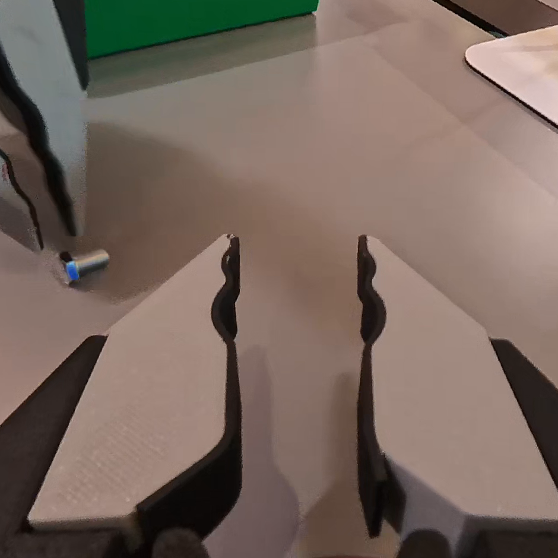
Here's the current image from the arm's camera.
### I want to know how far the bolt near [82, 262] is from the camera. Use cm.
about 22.6 centimeters

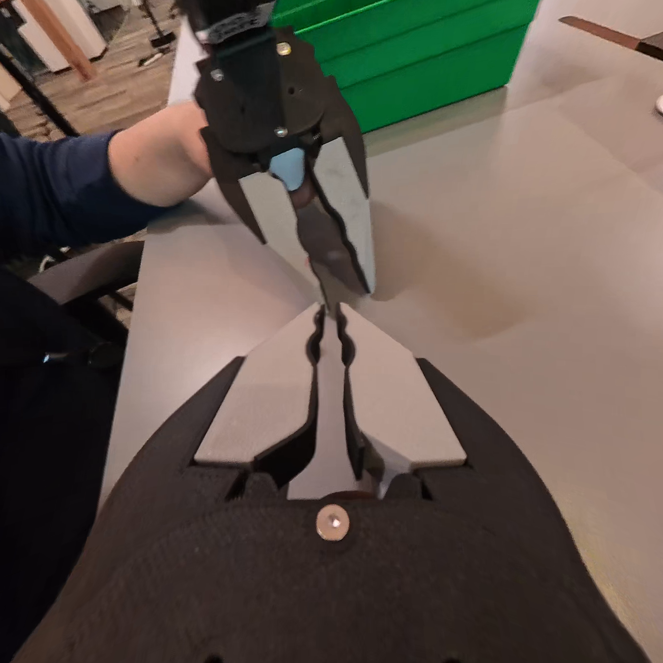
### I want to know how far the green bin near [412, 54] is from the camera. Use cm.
about 26.9 centimeters

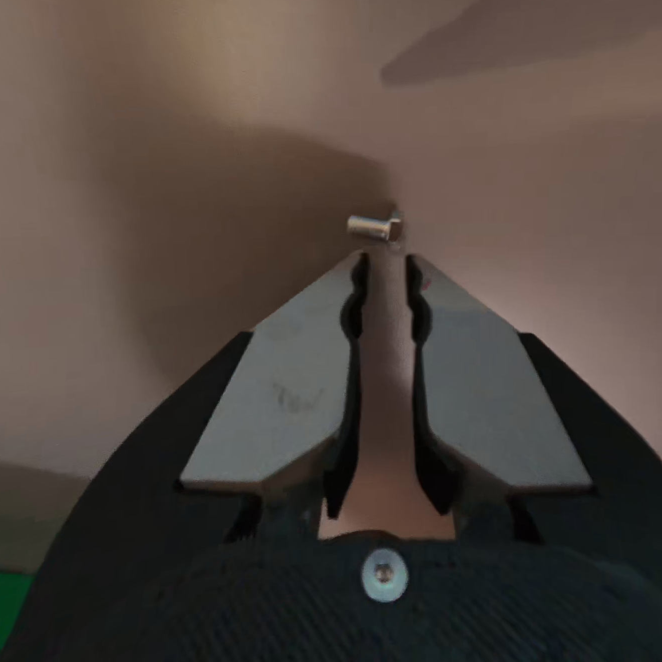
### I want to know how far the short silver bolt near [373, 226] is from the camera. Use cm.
about 15.3 centimeters

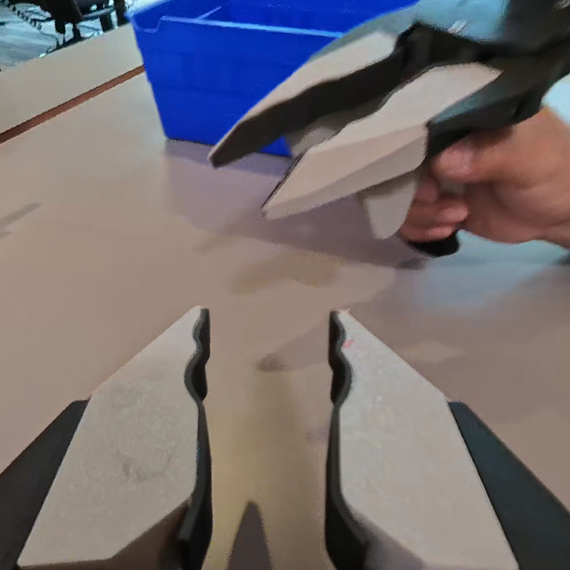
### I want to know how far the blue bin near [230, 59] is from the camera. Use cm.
about 38.9 centimeters

